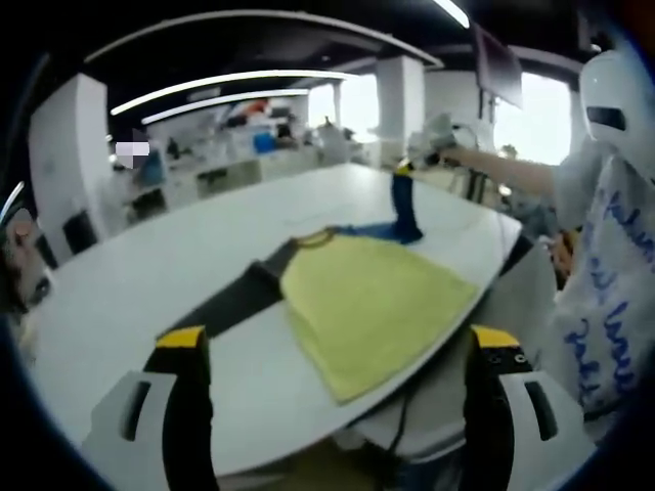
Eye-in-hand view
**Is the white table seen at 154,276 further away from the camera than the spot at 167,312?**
yes

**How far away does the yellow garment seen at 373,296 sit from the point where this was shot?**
0.42 meters

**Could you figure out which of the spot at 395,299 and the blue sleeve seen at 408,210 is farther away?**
the blue sleeve seen at 408,210

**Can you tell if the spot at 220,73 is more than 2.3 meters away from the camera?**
yes

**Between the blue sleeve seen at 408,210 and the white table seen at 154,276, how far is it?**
0.76 meters

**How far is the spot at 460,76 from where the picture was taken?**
3.25 meters

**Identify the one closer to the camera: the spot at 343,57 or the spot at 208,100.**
the spot at 343,57

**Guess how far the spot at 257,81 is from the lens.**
4.43 meters

